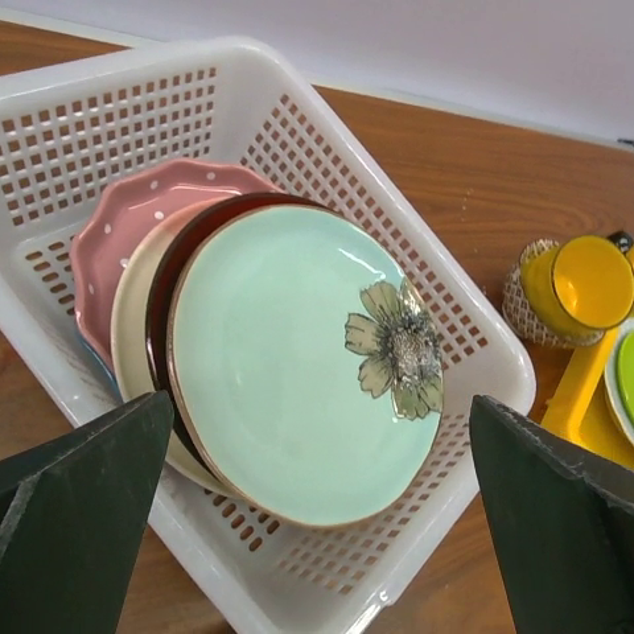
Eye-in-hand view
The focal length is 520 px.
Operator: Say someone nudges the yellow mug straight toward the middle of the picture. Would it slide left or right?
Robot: left
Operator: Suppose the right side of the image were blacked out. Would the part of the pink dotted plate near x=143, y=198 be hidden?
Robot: no
